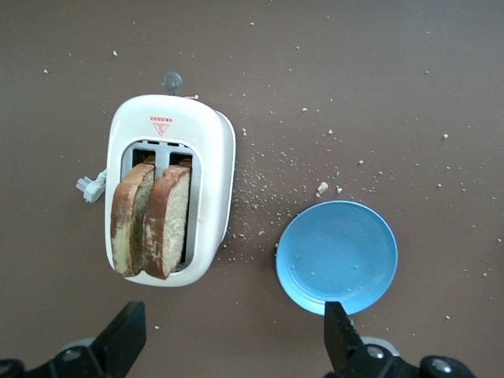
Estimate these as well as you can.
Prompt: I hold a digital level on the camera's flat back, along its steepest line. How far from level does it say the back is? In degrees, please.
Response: 8 deg

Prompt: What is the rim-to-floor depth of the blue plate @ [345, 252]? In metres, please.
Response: 0.020 meters

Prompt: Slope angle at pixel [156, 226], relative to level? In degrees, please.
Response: 8 deg

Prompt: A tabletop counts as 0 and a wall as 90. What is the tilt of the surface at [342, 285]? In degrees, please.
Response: 1 deg

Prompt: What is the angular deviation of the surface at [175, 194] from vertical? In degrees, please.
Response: 3 deg

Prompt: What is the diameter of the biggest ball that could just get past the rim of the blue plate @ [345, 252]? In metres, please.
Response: 0.181 meters

